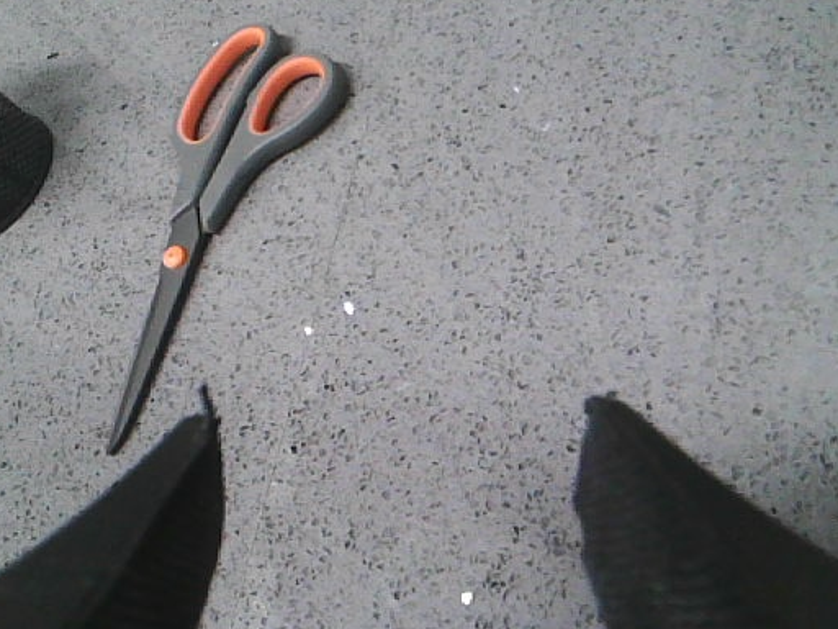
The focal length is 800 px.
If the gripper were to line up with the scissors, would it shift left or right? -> left
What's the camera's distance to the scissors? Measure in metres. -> ~0.344 m
